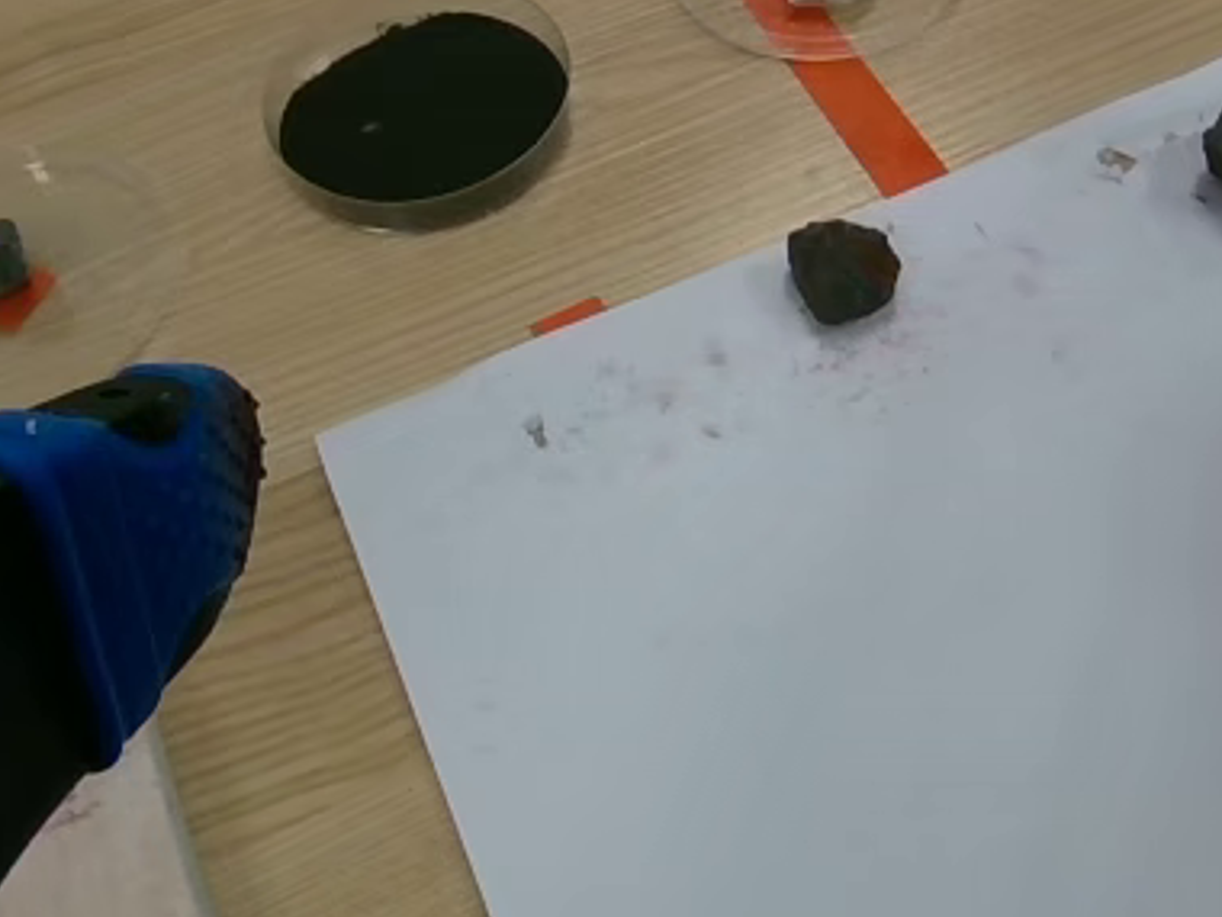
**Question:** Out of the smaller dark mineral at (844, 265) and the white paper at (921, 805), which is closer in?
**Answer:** the white paper

